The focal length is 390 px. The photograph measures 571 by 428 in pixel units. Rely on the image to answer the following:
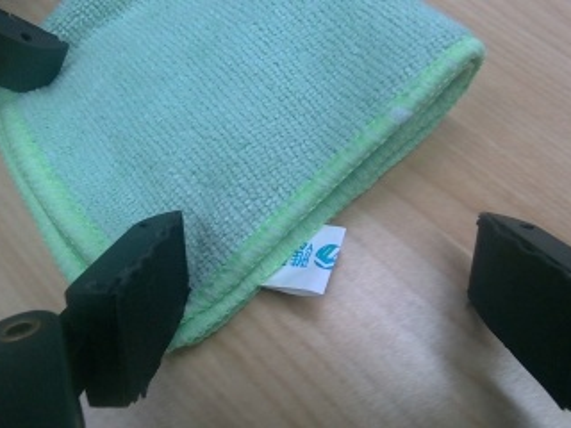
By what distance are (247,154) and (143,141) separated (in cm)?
3.4

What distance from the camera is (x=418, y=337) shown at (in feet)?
0.321

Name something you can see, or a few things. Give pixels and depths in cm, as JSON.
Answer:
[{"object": "small white label", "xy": [311, 261], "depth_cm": 10.5}]

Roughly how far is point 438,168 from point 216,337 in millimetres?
82

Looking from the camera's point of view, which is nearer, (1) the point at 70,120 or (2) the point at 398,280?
(2) the point at 398,280

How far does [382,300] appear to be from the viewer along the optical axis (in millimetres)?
102

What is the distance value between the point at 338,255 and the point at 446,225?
0.033m

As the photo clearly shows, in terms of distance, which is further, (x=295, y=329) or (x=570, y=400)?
(x=295, y=329)

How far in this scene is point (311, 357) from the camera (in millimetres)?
98

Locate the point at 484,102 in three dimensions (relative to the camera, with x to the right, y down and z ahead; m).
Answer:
(0.067, -0.038, 0.129)

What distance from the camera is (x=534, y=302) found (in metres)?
0.069

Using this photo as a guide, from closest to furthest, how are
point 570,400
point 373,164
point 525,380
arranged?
point 570,400, point 525,380, point 373,164

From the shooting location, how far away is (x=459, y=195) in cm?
11.4

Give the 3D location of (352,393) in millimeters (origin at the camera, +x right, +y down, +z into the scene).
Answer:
(16, 44, 94)

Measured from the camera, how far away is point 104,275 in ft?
0.214

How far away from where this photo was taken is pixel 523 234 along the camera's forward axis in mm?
74

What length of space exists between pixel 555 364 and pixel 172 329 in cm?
7.2

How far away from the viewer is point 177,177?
4.30 inches
